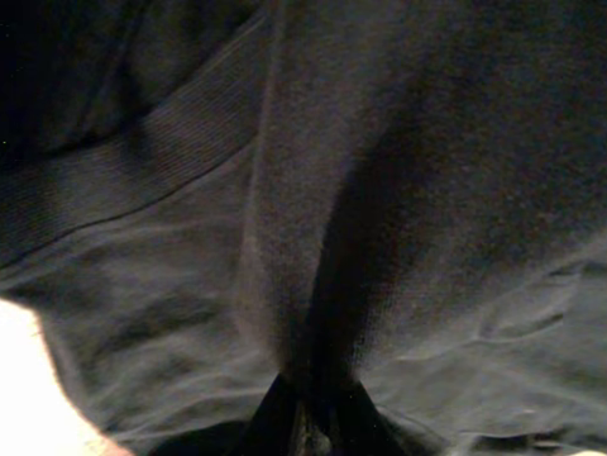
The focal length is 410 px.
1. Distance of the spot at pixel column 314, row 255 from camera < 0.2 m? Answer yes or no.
yes
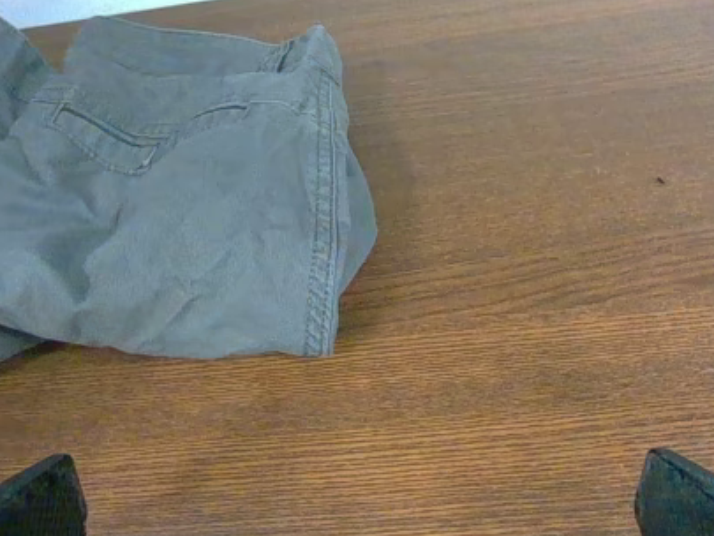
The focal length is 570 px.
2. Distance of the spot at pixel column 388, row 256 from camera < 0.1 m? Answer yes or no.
no
